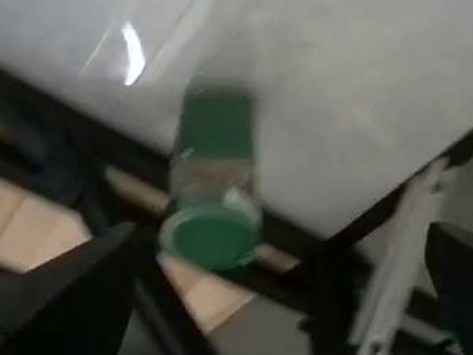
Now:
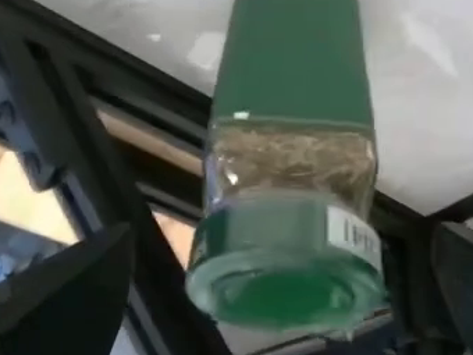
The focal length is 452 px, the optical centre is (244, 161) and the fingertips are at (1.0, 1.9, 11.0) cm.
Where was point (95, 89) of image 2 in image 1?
[104, 156]
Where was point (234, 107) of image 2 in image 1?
[185, 146]
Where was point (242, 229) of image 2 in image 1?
[186, 200]
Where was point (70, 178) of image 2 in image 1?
[88, 199]
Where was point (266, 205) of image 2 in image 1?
[199, 190]
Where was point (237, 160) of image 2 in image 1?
[185, 173]
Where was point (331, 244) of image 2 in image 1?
[228, 210]
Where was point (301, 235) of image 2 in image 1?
[215, 201]
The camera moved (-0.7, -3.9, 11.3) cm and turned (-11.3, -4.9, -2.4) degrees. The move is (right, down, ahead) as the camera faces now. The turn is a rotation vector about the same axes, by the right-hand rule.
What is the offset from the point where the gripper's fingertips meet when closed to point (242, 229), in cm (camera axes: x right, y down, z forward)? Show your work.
In image 1: (186, 200)
Lens distortion: small
Without the rotation = (186, 200) rotated by (11.3, 4.9, 2.4) degrees = (225, 109)
Disparity in y = 109 - 229 = -120 px
Pixels from centre = 109 - 161 = -52 px
Depth = (focal length * move down - pixels from centre * move ahead) / disparity = (452 * (-3.9) - (-52) * 11.3) / (-120) = (-1762.8 - (-587.6)) / (-120) = -1175.2 / (-120) = 9.8 cm
Right of the camera = (x - centre x) * depth / focal length = (242 - 244) * 9.8 / 452 = 0.0 cm
Down from the camera = (y - centre y) * depth / focal length = (229 - 161) * 9.8 / 452 = 1.5 cm
From the fingertips = (right, down, depth) - fingertips = (0.0, 1.5, 9.8) - (1.0, 1.9, 11.0) = (-1.0, -0.4, -1.2) cm
If I closed now, would that point be between the fingertips? yes
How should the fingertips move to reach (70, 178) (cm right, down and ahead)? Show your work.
In image 1: (88, 199)
Lens distortion: small
Without the rotation = (88, 199) rotated by (11.3, 4.9, 2.4) degrees = (130, 104)
Disparity in y = 104 - 178 = -74 px
Pixels from centre = 104 - 161 = -57 px
Depth = (focal length * move down - pixels from centre * move ahead) / disparity = (452 * (-3.9) - (-57) * 11.3) / (-74) = (-1762.8 - (-644.1)) / (-74) = -1118.7 / (-74) = 15.1 cm
Right of the camera = (x - centre x) * depth / focal length = (70 - 244) * 15.1 / 452 = -5.8 cm
Down from the camera = (y - centre y) * depth / focal length = (178 - 161) * 15.1 / 452 = 0.6 cm
From the fingertips = (right, down, depth) - fingertips = (-5.8, 0.6, 15.1) - (1.0, 1.9, 11.0) = (-6.8, -1.3, 4.1) cm
If I closed now, would that point be between the fingertips? no
